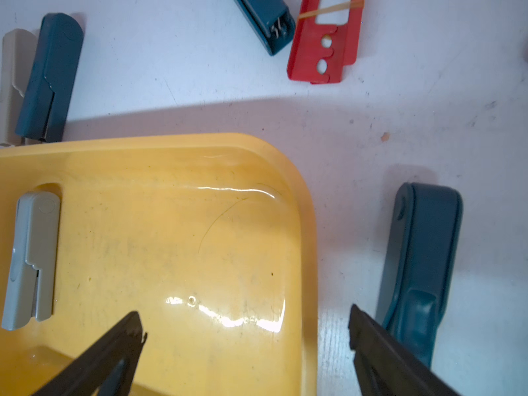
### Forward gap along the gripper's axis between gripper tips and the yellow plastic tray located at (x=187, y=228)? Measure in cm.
11.7 centimetres ahead.

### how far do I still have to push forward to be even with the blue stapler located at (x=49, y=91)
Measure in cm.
Around 21.9 centimetres to go.

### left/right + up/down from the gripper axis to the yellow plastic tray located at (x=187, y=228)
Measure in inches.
You'd move 2.5 inches to the left and 1.3 inches down.

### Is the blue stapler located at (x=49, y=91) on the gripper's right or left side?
It's left for the blue stapler located at (x=49, y=91).

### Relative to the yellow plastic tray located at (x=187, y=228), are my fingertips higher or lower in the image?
In the image, the fingertips appear lower than the yellow plastic tray located at (x=187, y=228).

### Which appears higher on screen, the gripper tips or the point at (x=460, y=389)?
In the camera image, the gripper tips appear higher than the point at (x=460, y=389).

